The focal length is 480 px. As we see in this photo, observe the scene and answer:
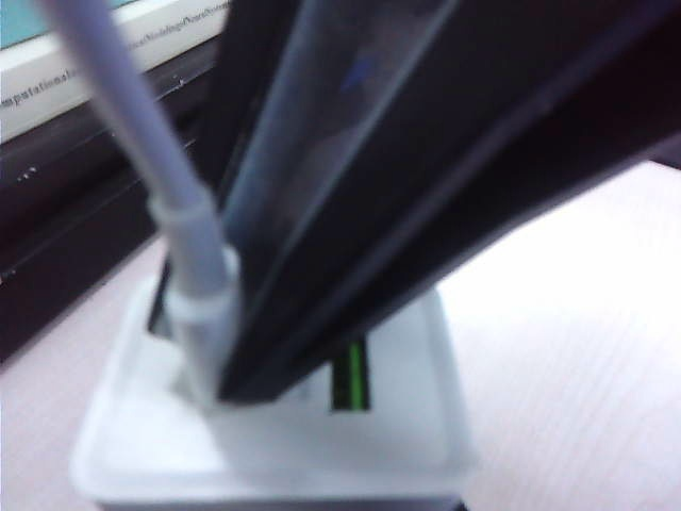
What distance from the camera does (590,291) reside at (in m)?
0.214

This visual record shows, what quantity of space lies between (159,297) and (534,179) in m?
0.052

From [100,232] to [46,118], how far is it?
0.048 m

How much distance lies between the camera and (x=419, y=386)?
0.186 ft

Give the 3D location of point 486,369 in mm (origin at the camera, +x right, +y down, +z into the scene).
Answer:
(51, 42, 180)

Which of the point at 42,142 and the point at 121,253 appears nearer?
the point at 42,142

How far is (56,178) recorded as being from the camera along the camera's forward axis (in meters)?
0.175

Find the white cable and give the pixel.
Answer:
[192, 245]

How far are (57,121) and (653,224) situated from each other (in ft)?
0.920

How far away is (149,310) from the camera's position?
0.067 m

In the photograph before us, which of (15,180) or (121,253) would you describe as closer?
(15,180)

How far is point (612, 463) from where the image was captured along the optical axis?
16.0 centimetres

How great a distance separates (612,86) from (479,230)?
0.045 ft

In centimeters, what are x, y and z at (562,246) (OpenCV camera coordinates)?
(10.2, -0.5, 23.3)

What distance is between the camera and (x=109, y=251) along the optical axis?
0.193 meters

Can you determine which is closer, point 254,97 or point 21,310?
point 254,97

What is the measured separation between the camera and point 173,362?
61 millimetres

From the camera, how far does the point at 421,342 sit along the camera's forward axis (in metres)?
0.062
